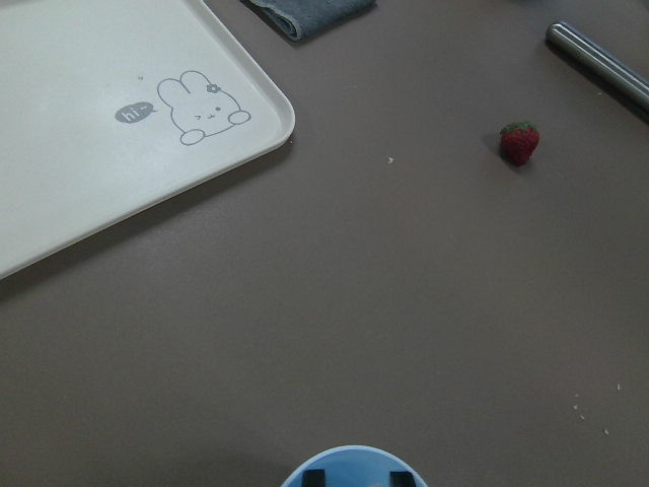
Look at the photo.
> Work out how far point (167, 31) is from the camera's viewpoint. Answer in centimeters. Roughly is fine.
39
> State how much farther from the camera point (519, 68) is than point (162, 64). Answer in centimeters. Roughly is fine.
12
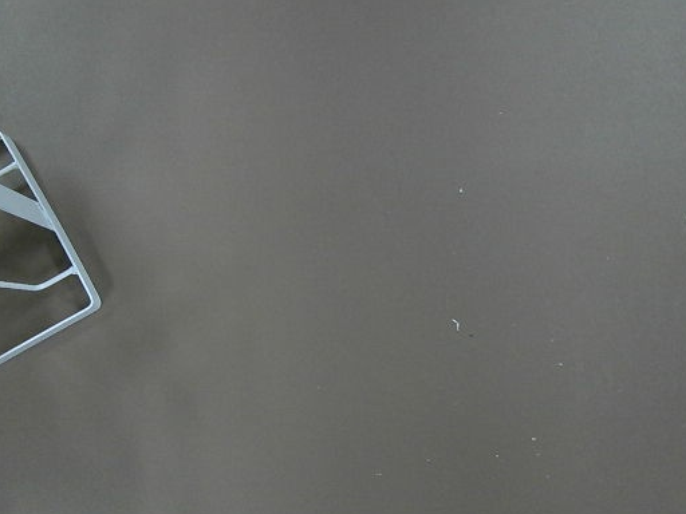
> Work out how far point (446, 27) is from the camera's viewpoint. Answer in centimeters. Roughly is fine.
42
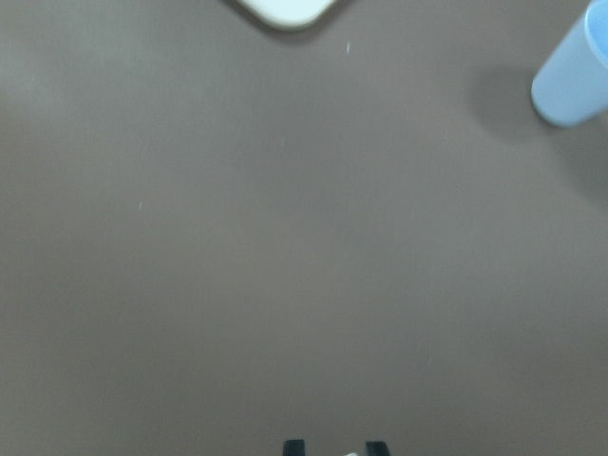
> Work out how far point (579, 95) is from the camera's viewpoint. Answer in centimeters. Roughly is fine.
37
